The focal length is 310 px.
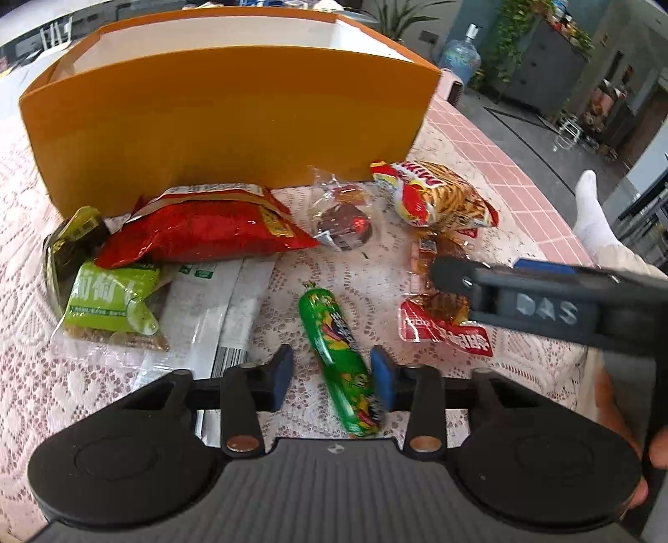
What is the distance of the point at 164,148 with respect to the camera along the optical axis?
16.6 centimetres

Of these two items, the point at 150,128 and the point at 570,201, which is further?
the point at 570,201

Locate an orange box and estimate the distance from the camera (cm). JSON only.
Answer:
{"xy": [225, 125], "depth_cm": 17.2}

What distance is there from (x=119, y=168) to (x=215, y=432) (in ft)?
0.565

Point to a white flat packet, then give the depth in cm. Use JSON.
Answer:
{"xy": [208, 317], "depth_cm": 15.7}

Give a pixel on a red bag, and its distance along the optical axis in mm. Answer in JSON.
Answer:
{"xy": [200, 234], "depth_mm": 151}

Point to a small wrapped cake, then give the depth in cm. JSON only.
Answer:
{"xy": [342, 217], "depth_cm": 18.6}

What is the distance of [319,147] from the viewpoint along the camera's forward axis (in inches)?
8.59

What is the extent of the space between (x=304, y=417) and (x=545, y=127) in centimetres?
337.3

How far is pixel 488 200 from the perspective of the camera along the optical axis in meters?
0.314

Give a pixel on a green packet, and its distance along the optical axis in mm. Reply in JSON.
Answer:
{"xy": [112, 300], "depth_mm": 115}

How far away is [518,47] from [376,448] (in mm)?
2854

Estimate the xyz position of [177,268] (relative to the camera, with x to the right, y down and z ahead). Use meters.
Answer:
(-0.091, -0.006, 0.164)

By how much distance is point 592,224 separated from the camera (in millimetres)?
409

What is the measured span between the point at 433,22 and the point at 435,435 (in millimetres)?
2548

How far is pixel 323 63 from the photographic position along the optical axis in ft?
0.522

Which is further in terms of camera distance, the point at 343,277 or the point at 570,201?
the point at 570,201

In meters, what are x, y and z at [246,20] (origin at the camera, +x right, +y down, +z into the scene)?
(-0.102, -0.297, 0.255)

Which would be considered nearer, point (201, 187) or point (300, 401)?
point (300, 401)

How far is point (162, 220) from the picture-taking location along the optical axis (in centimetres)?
14.8

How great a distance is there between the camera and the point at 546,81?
1.972 m

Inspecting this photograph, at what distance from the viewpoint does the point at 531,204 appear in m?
0.346

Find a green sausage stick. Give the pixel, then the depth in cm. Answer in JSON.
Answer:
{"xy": [340, 364], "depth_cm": 15.2}
